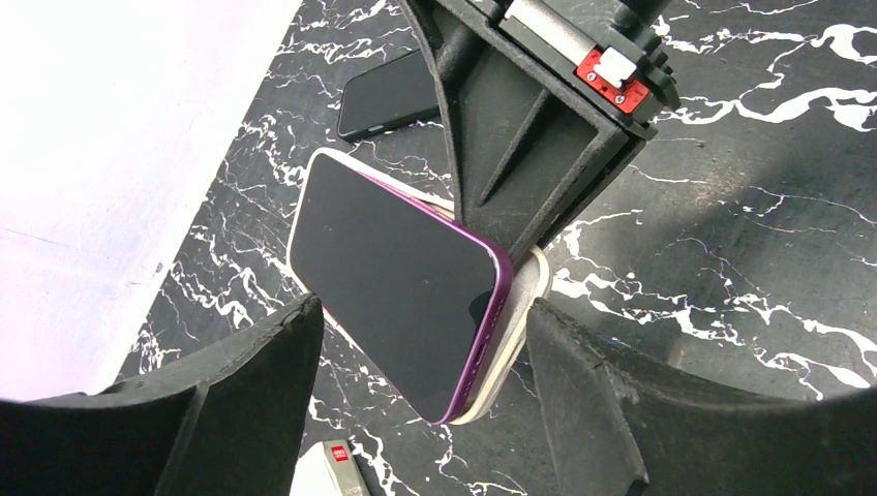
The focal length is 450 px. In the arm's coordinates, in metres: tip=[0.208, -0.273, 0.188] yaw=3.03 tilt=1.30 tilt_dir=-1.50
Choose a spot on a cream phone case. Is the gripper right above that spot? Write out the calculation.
Cream phone case: pixel (500, 362)
Where the gripper would land: (442, 312)
Error right in the image ~ 0.015 m
Error up in the image ~ -0.017 m
Image right, in the arm's axes = (cos(yaw), sin(yaw)) = (cos(3.03), sin(3.03)) = (-0.994, 0.111)
Image up, in the arm's axes = (-sin(yaw), cos(yaw)) = (-0.111, -0.994)
Move = error right * image right + error up * image up = 0.015 * (-0.994, 0.111) + (-0.017) * (-0.111, -0.994) = (-0.013, 0.019) m
New position = tip + move = (0.208, -0.273) + (-0.013, 0.019) = (0.195, -0.254) m
Length of the move = sqrt((-0.013)**2 + 0.019**2) = 0.023 m
Lined up (within 0.02 m)? 0.023 >= 0.02, so no
